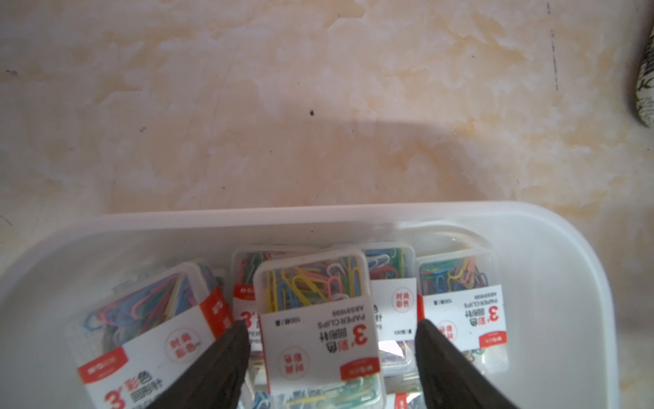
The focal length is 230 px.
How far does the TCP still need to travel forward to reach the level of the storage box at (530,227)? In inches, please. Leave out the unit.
1.0
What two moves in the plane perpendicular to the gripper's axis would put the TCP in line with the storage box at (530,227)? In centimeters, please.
right 9.1, up 3.1
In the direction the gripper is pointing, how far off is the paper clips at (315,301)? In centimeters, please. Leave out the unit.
1.1
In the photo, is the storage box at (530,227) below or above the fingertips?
above
